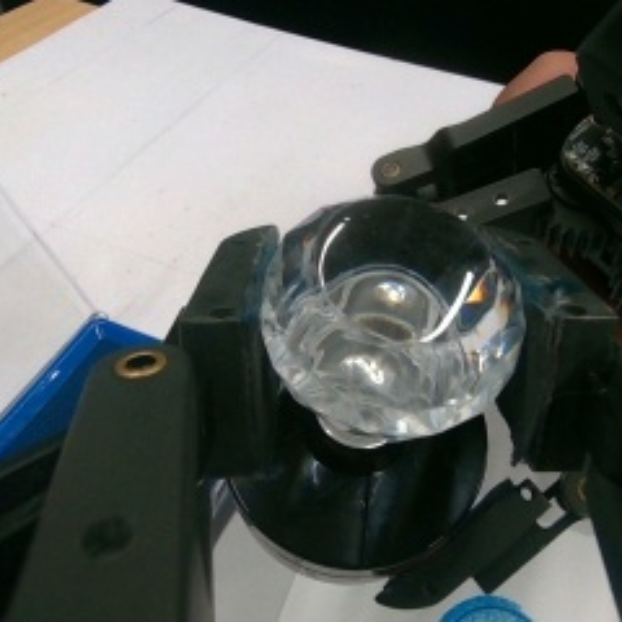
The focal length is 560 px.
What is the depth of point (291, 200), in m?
0.328
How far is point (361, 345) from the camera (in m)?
0.088
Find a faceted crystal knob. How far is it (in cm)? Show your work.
Pixel: (390, 312)
Endpoints: (369, 201), (416, 435)
Size in pixels = √((416 − 369)² + (435 − 201)²) = 239 px
Physical size ≈ 4.1 cm
Depth = focal length × physical size ÷ size in pixels = 560 × 4.1 ÷ 239 = 9.6 cm
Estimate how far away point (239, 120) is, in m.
0.379
